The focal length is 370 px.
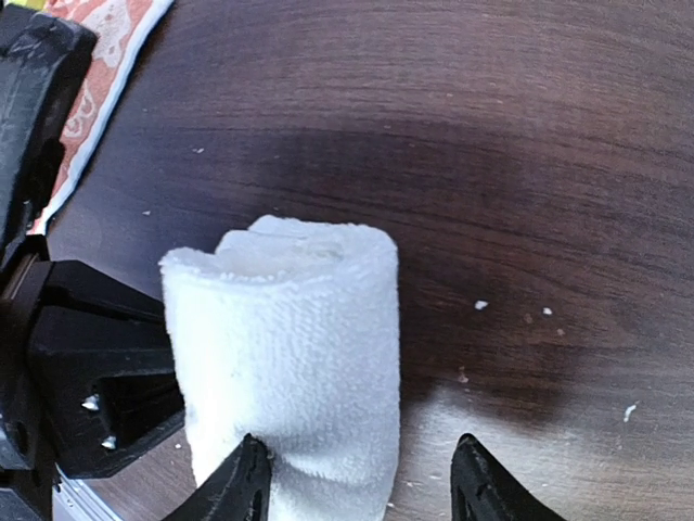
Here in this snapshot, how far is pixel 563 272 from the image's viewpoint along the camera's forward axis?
3.93 inches

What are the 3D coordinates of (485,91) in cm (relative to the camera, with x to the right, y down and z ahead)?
(4.2, -5.3, 10.3)

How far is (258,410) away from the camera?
0.266ft

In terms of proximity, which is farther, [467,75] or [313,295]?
[467,75]

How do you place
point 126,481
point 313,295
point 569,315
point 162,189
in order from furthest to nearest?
point 126,481, point 162,189, point 569,315, point 313,295

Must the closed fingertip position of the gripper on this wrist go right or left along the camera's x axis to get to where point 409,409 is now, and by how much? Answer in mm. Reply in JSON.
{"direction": "right", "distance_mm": 19}

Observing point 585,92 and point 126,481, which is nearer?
point 585,92

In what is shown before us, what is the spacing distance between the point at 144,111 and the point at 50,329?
0.449ft

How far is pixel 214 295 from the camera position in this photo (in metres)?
0.08

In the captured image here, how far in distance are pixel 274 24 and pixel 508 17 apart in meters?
0.09

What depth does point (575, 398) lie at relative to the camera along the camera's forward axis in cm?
10.0

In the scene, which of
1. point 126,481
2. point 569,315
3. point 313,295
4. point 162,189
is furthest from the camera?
point 126,481

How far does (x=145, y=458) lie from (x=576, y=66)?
0.31 metres

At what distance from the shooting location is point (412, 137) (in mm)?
114

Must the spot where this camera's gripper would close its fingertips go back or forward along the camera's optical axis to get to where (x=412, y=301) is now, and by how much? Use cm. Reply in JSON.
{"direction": "forward", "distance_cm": 2.7}

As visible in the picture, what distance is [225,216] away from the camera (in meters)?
0.15

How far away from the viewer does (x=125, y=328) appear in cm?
9.3

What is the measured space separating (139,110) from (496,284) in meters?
0.19

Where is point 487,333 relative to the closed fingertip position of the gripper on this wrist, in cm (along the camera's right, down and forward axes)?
(4.1, -3.1, 1.8)

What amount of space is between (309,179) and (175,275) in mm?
64

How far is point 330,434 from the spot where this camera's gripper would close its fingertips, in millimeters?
15

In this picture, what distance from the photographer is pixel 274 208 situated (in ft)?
0.45

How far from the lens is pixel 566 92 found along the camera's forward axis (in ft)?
0.31

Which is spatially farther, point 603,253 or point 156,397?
point 156,397

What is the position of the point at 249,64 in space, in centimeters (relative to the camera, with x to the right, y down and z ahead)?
(-4.3, -8.1, 13.6)

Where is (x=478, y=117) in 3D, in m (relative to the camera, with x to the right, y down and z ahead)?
(0.040, -0.044, 0.105)

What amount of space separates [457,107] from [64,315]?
134mm
